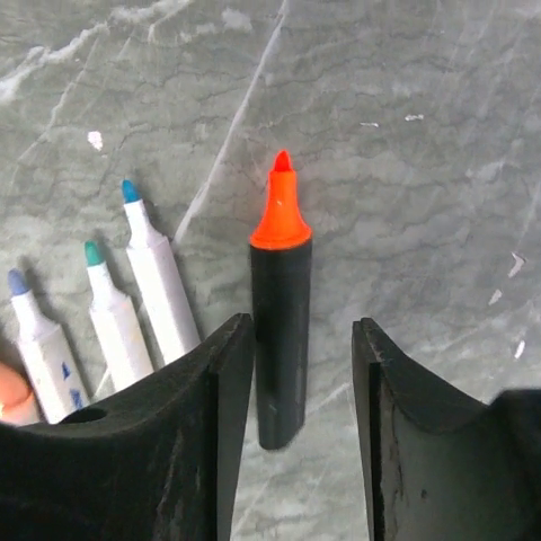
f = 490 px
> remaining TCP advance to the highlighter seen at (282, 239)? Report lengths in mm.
23 millimetres
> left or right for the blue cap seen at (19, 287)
left
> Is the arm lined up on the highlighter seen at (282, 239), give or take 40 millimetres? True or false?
true
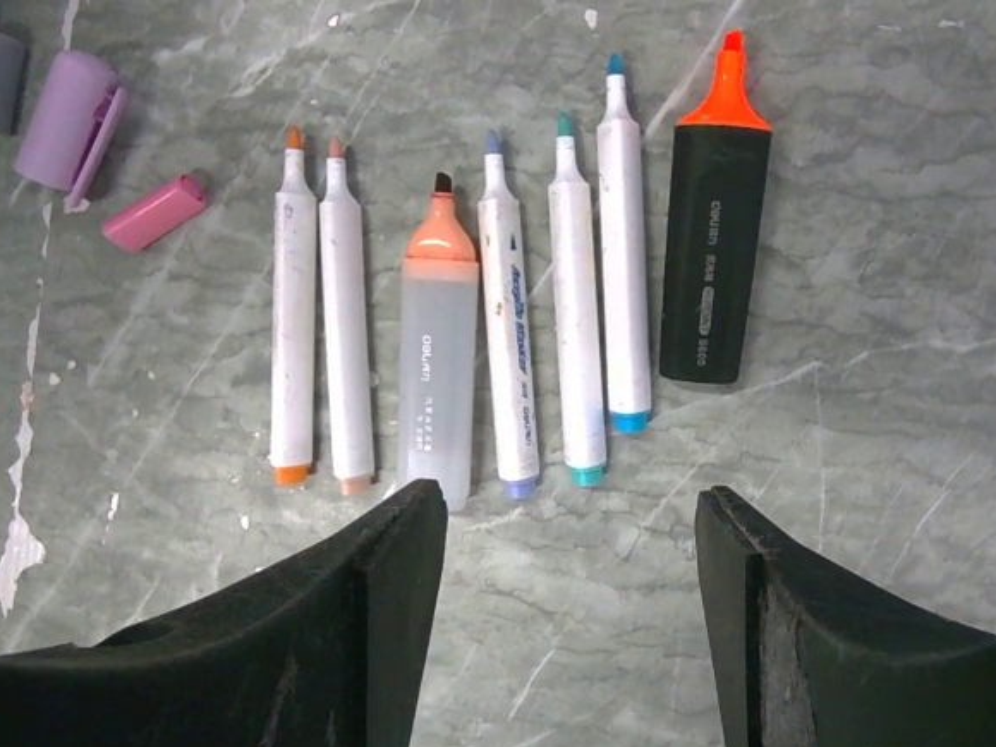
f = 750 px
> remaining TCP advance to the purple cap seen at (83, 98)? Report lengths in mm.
128 millimetres
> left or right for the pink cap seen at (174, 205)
left
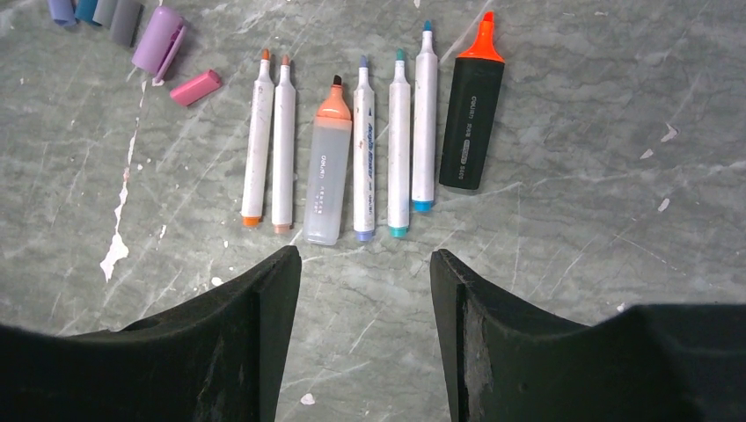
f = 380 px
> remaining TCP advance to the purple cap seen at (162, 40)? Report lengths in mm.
145 millimetres
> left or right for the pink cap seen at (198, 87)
left
